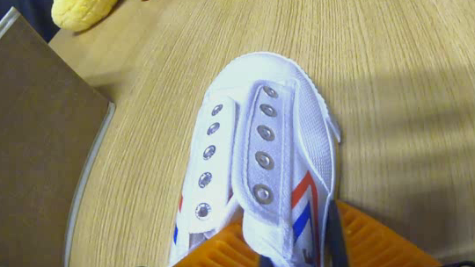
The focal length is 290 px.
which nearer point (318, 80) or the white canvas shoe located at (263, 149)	The white canvas shoe located at (263, 149)
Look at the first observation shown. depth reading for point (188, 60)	30 centimetres
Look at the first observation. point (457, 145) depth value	14 centimetres
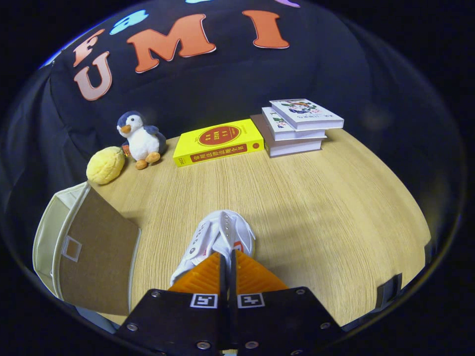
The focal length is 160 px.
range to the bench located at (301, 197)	31 centimetres
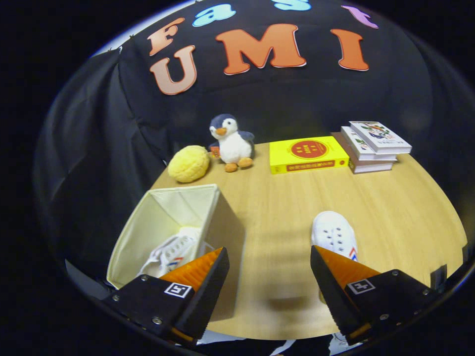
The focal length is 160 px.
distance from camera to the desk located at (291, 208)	39 centimetres
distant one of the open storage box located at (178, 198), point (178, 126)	Point (178, 126)
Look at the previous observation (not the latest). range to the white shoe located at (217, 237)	16 centimetres
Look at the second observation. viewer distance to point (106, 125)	65 centimetres
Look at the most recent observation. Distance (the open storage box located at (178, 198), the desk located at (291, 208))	27 centimetres
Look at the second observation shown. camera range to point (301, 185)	34 centimetres
